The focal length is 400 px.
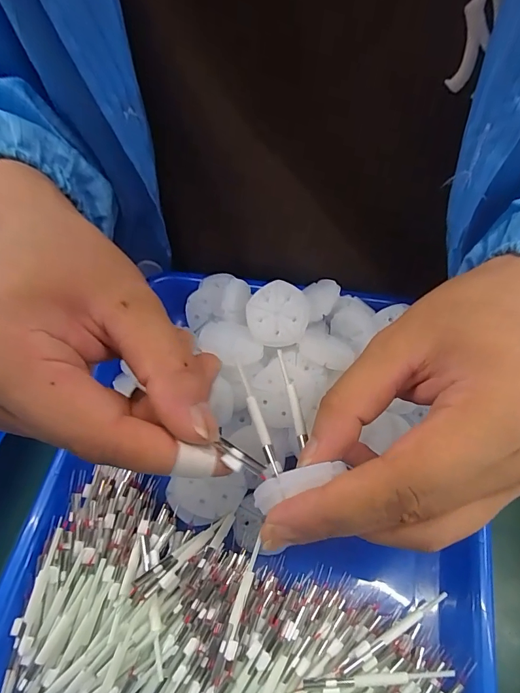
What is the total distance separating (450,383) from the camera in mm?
127

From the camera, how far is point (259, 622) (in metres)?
0.17

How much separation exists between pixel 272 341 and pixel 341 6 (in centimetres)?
16.2

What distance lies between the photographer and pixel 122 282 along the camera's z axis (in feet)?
0.57

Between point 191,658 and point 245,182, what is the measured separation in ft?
0.85

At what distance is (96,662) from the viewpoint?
0.567ft

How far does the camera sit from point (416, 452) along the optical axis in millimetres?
113

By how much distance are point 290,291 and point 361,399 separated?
0.12 metres

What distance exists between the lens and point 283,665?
156 mm

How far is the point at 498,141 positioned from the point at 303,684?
250 mm

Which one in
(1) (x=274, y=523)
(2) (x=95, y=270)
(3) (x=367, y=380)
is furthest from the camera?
(2) (x=95, y=270)

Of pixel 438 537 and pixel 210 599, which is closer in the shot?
pixel 438 537

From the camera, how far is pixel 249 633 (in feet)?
0.55

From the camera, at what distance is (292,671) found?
0.508ft

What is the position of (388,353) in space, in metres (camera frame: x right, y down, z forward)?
(0.050, 0.005, 0.151)

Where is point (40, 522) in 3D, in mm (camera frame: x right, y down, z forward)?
(-117, 98, 217)

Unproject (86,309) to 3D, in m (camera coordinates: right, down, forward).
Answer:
(-0.060, -0.009, 0.159)

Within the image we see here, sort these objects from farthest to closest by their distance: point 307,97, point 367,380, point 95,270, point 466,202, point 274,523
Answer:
1. point 307,97
2. point 466,202
3. point 95,270
4. point 367,380
5. point 274,523

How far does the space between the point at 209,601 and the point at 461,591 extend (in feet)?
0.43

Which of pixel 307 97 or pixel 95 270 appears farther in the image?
pixel 307 97

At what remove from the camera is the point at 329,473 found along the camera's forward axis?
0.13 meters

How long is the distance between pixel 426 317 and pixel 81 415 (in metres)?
0.13

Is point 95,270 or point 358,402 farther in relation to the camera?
point 95,270
